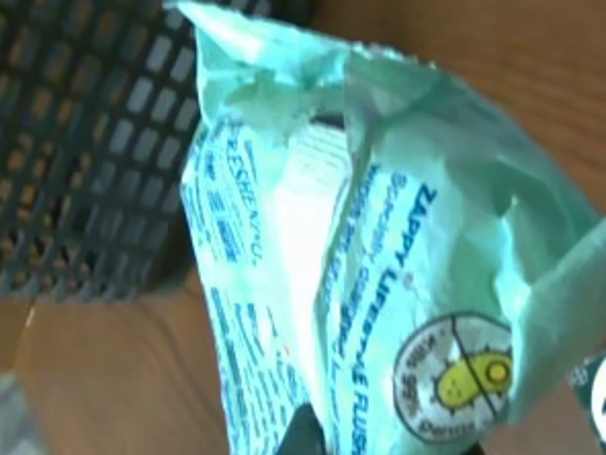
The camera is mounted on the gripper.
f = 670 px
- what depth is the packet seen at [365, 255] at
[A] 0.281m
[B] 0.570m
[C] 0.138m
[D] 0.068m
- D
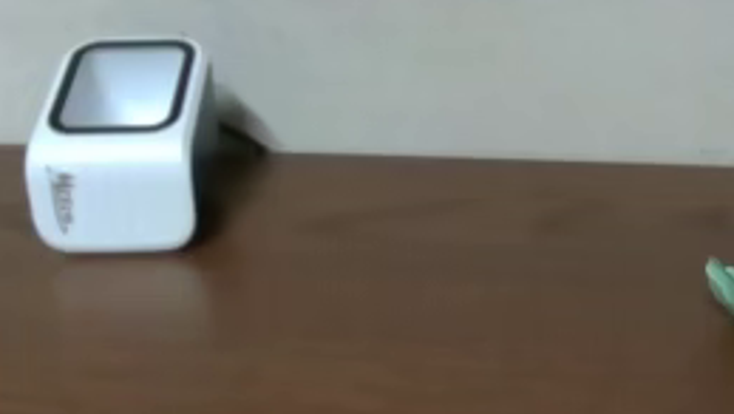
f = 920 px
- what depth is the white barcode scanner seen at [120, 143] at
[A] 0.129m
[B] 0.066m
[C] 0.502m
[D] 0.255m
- C
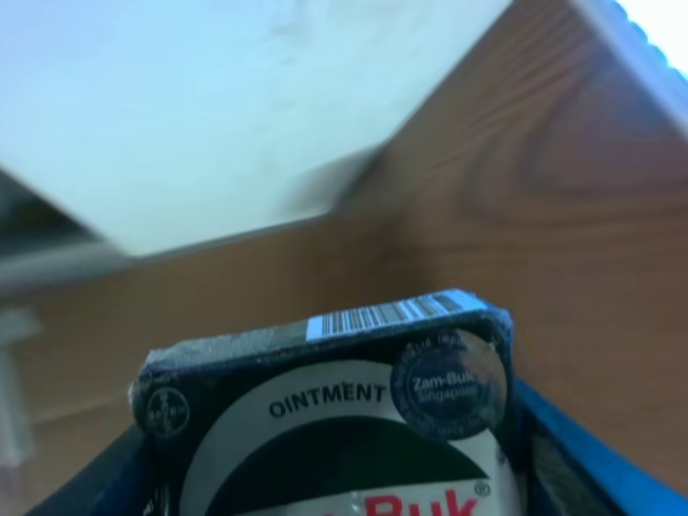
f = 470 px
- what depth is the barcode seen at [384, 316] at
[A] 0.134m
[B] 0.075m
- B
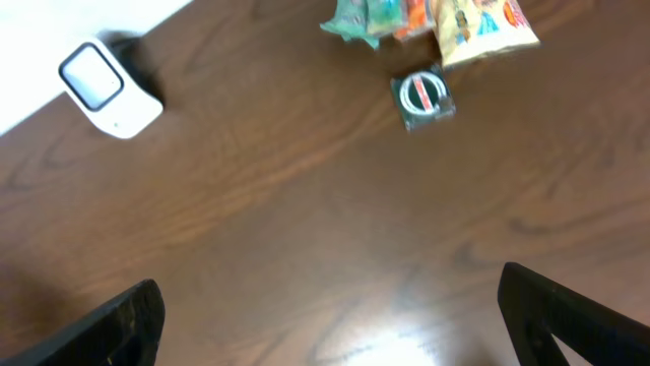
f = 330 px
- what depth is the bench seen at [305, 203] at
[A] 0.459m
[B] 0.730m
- A
